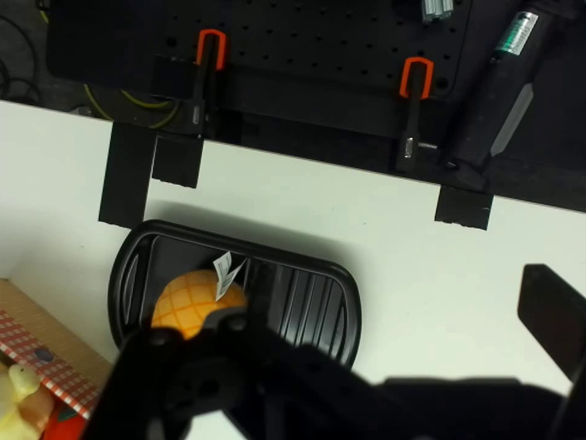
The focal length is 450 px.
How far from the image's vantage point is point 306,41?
0.451m

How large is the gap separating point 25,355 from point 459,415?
0.439 meters

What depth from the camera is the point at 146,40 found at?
0.497 m

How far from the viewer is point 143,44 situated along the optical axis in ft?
1.634

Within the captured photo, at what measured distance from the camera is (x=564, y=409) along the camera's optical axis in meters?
0.076

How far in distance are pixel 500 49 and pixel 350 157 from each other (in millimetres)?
173

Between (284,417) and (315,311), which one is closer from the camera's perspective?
(284,417)

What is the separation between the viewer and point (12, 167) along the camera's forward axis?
50.6cm

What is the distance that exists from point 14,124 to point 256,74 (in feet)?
0.882

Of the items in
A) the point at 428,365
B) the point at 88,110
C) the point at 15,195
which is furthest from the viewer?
the point at 88,110

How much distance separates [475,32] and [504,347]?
0.308 metres

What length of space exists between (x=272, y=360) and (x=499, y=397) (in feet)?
0.155

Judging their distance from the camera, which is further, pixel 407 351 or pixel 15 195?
pixel 15 195

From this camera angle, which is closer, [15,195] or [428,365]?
[428,365]

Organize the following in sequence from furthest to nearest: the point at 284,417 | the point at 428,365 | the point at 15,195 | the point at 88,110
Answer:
the point at 88,110
the point at 15,195
the point at 428,365
the point at 284,417

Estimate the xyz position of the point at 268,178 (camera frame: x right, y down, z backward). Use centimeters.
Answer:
(-2.4, -4.3, -45.7)

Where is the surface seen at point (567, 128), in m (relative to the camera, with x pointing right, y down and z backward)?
(0.266, -0.088, -0.423)

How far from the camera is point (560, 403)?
8.4 cm

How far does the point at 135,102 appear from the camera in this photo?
4.125ft

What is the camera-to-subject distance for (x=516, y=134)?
431 mm

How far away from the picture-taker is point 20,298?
1.647ft

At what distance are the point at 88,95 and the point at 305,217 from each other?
1.134m

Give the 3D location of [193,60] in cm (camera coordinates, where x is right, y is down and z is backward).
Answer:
(-10.6, -17.1, -48.6)
